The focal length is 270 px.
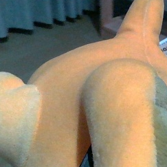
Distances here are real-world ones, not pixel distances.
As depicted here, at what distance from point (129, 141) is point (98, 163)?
0.01m

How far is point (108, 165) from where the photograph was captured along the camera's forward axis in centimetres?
7.0

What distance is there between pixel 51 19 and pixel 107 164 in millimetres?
1485

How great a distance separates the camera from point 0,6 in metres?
1.31

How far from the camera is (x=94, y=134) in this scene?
80 mm

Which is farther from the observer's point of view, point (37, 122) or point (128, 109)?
point (37, 122)

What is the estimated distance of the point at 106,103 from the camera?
0.08m

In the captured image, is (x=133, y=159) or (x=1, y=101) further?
(x=1, y=101)

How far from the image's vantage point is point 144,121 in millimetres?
70

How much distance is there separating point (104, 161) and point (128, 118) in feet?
0.04

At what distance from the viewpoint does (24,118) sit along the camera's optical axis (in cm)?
14.3

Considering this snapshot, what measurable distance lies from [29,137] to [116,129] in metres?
0.08

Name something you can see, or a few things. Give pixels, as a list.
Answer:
- plush toy (72, 108)

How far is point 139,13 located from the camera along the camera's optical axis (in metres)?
0.21

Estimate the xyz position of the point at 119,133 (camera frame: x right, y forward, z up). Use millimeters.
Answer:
(9, 72, -13)

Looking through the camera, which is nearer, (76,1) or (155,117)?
(155,117)

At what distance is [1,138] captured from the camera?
5.76 inches

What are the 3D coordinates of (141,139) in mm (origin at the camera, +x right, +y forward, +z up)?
(14, 68, -14)
